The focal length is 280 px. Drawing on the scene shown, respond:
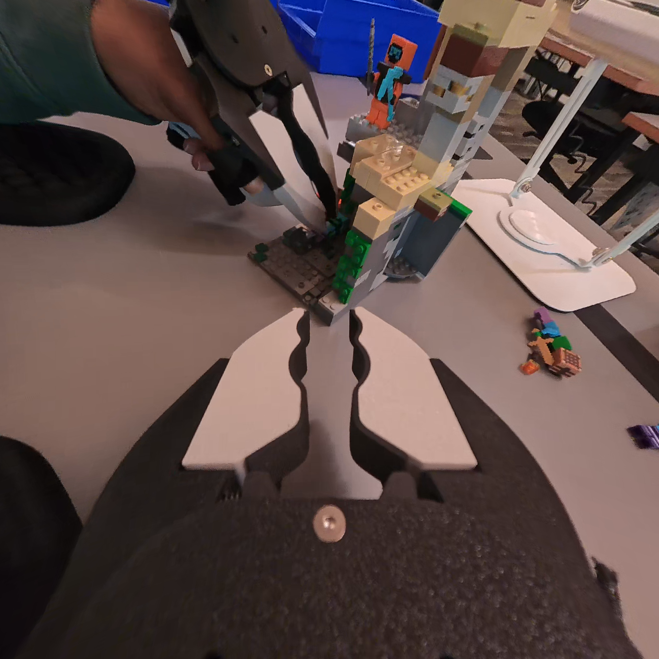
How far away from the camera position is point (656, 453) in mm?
203

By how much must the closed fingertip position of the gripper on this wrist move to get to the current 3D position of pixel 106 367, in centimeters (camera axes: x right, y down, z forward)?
(-13.3, 3.1, 2.1)

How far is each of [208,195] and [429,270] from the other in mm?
224

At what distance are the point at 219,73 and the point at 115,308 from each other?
15.6 centimetres

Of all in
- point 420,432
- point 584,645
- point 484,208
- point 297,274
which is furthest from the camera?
point 484,208

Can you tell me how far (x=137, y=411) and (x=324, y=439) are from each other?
0.107 metres

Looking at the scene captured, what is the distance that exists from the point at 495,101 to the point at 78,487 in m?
0.306

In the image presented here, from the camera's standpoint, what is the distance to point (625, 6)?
0.216m

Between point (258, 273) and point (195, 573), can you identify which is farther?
point (258, 273)

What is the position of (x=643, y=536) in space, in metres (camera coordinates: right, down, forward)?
(0.191, 0.126, 0.168)

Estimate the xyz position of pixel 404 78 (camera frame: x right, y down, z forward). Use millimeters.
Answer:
(46, -154, 169)

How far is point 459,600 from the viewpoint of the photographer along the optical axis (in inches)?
1.62

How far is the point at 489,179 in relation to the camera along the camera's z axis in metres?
0.404

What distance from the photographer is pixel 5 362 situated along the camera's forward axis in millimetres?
156

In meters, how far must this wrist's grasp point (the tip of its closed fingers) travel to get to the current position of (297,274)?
0.094

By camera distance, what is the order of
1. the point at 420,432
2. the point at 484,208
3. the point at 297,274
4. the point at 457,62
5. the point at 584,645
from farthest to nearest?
the point at 484,208, the point at 297,274, the point at 457,62, the point at 420,432, the point at 584,645

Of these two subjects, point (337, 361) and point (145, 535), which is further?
point (337, 361)

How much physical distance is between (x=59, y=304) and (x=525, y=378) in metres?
0.339

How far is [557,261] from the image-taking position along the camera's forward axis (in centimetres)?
31.6

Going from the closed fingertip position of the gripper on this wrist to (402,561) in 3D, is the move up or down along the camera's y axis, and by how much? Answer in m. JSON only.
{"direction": "down", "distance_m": 0.046}

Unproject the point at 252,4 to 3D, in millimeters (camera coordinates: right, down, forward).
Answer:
(-45, -191, 162)

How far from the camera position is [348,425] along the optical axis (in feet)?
0.567

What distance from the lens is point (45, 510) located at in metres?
0.117

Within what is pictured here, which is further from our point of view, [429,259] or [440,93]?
[429,259]

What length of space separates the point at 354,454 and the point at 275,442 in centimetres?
2.4

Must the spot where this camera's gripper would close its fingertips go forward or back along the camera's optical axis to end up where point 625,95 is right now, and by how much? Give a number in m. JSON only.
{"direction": "forward", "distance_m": 1.010}

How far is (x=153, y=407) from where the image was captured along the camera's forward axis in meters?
0.158
